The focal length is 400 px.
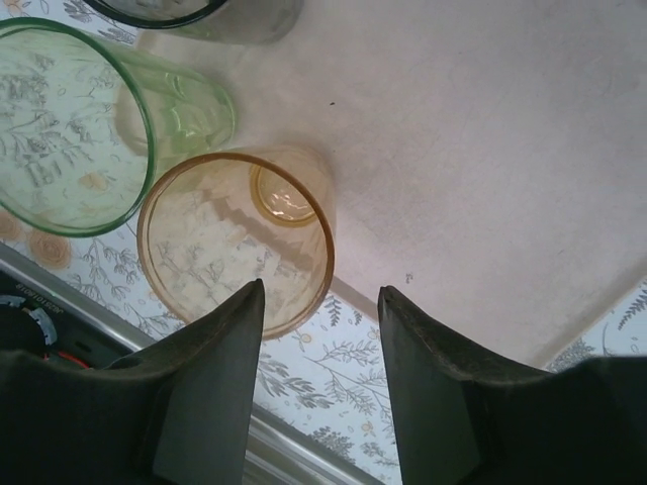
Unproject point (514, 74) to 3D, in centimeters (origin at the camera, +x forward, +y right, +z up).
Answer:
(25.3, 12.1, 10.7)

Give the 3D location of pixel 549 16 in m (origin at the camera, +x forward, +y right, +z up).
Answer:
(0.241, 0.137, 0.137)

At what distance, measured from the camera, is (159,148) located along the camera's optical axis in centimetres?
15.6

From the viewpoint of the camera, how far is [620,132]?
25.8cm

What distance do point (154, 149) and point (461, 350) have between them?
5.13 inches

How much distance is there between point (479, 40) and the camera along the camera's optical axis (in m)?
0.249

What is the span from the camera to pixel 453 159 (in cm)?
27.5

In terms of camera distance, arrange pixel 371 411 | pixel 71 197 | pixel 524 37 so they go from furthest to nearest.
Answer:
pixel 371 411 → pixel 524 37 → pixel 71 197

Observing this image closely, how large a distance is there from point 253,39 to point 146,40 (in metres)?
0.075

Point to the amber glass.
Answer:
[238, 237]

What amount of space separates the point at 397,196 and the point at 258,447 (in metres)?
0.281

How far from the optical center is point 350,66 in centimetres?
26.2

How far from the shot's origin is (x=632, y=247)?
0.925 feet

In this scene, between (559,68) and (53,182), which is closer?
(53,182)

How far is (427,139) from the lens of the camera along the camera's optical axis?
27.2 centimetres

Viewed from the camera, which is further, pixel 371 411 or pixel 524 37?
pixel 371 411

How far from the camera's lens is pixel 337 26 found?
25.5cm

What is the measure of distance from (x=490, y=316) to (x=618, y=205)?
0.118m
